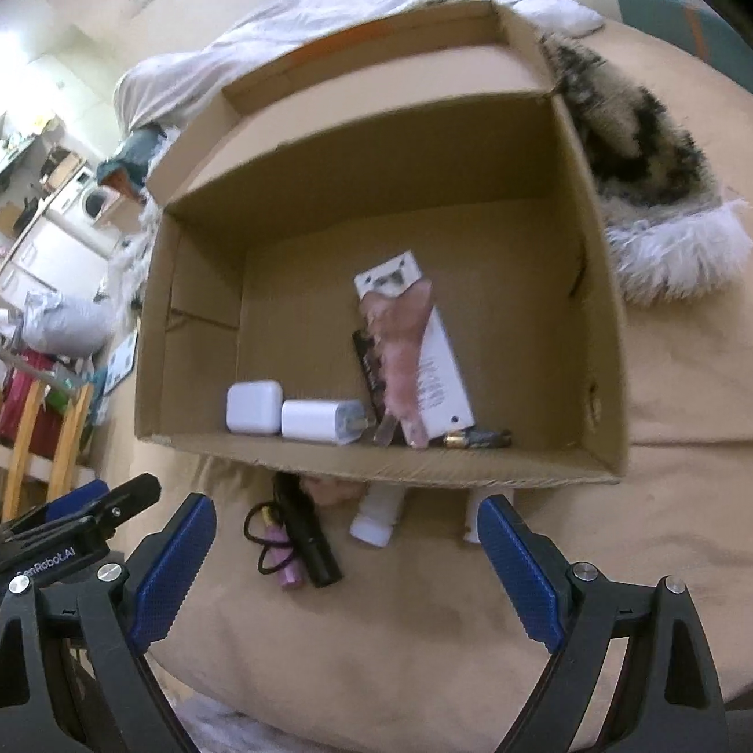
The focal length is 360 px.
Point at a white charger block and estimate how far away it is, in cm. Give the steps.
Pixel: (336, 421)
Endpoints: (280, 422), (366, 422)
Size in pixels = 366 − 280 = 86 px
Actual size ≈ 5.7 cm
Distance from the camera = focal length × actual size / size in pixels = 360 × 5.7 / 86 = 23.9 cm
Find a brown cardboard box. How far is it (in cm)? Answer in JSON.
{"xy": [423, 131], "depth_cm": 15.2}
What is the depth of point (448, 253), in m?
0.227
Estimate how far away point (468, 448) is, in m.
0.198
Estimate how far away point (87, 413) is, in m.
1.215
